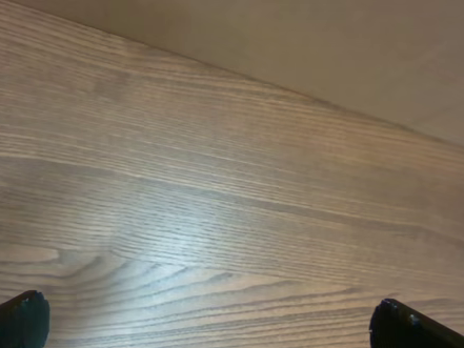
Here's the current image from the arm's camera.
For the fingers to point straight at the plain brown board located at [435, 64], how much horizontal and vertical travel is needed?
24.8 centimetres right, 3.2 centimetres up
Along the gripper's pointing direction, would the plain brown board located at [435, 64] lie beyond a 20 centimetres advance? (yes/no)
yes
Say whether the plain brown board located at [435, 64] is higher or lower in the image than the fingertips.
higher
